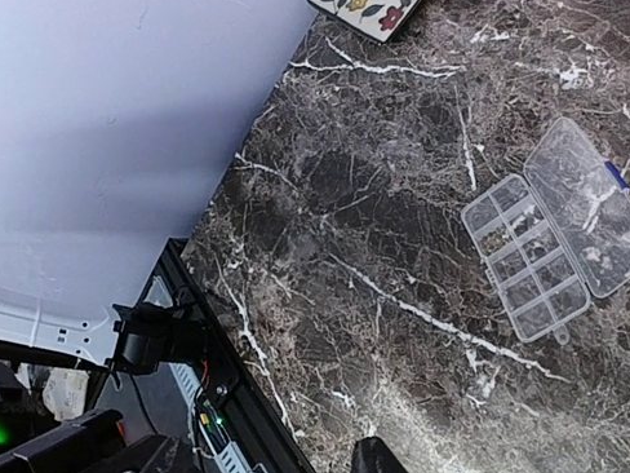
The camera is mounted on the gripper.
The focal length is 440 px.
- the surface at 208,175 or the surface at 276,362 in front: the surface at 276,362
- distance from camera to the surface at 619,362: 0.27m
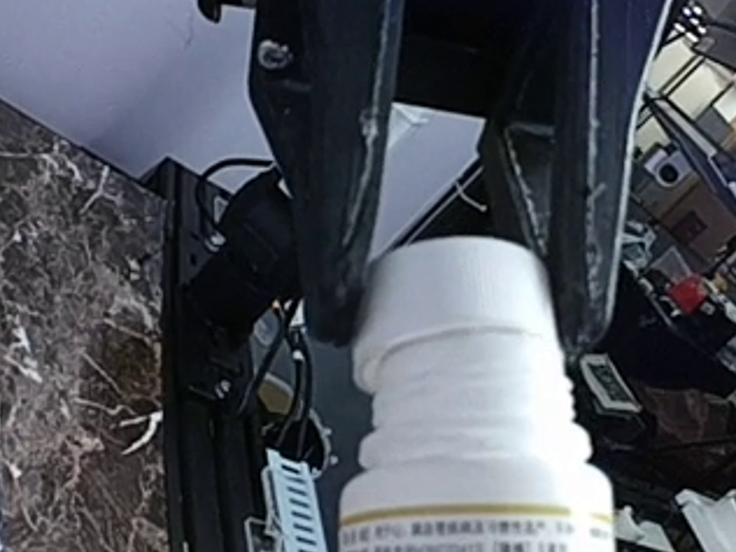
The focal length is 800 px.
- the surface at 357,513 or the surface at 175,101 in front: the surface at 357,513
- distance from camera to the surface at 262,532: 0.52m
